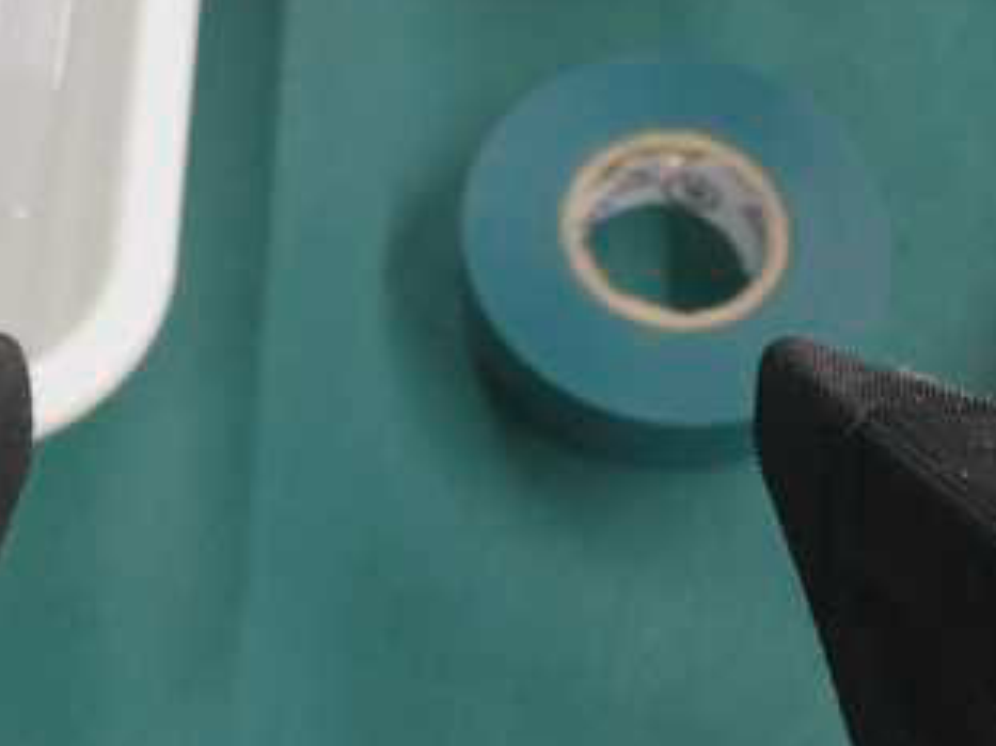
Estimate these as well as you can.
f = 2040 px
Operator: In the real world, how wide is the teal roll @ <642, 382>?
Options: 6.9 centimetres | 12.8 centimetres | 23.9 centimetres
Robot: 6.9 centimetres
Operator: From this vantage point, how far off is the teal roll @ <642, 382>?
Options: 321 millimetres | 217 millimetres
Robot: 321 millimetres
